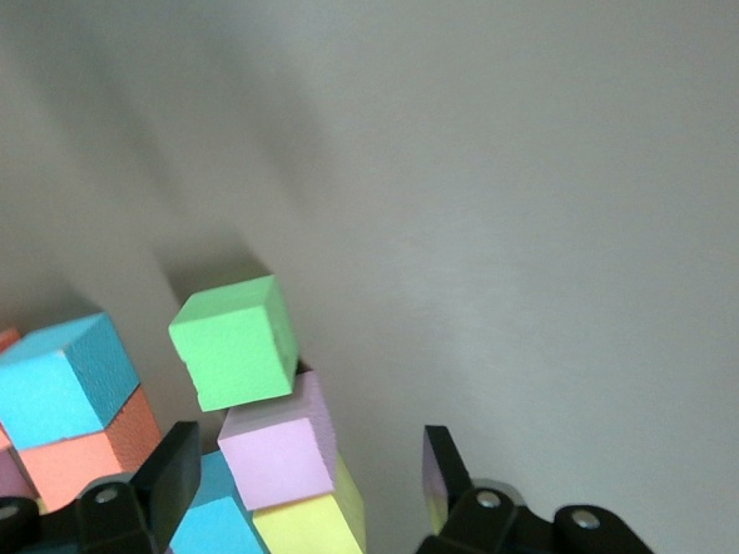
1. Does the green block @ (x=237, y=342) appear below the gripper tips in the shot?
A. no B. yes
A.
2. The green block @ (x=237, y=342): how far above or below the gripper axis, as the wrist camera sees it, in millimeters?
13 millimeters up.
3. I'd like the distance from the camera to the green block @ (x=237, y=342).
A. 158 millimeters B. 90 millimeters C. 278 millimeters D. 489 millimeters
C.
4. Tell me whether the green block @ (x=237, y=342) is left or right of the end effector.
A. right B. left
B.
